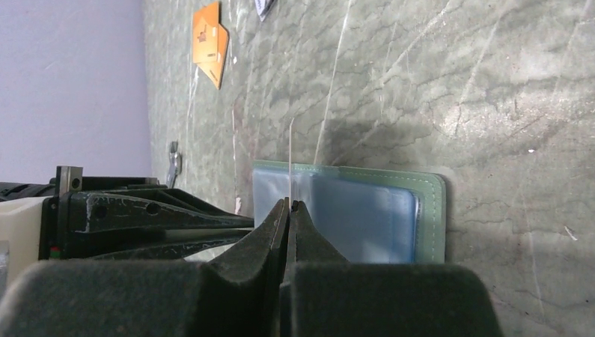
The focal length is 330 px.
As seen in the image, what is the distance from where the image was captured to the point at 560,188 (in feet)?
0.29

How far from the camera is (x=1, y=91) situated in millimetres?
612

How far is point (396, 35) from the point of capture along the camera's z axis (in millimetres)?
134

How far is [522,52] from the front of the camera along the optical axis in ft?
0.31

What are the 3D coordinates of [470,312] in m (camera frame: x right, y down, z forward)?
(0.016, 0.013, 0.030)

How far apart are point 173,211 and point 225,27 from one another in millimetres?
177

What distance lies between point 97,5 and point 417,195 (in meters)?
0.81

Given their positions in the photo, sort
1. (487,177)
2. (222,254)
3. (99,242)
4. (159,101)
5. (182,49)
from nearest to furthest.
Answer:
(222,254), (487,177), (99,242), (182,49), (159,101)

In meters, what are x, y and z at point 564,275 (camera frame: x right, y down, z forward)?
(0.076, 0.030, 0.090)

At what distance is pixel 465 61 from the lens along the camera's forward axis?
0.11m

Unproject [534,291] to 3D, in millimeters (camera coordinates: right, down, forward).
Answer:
(72, 37, 97)

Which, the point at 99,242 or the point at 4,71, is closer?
the point at 99,242

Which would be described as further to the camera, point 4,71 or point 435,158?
point 4,71

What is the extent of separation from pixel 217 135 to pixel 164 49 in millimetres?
290

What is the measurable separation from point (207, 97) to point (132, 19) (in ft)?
1.70

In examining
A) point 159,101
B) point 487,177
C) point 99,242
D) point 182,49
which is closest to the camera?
point 487,177

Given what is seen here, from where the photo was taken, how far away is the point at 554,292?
0.301 feet

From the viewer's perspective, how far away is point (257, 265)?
76 mm

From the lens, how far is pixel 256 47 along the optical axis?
24.5cm

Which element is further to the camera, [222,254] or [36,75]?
[36,75]

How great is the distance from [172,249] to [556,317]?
0.653ft

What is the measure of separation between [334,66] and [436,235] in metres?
0.10

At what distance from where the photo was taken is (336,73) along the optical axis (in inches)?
6.62
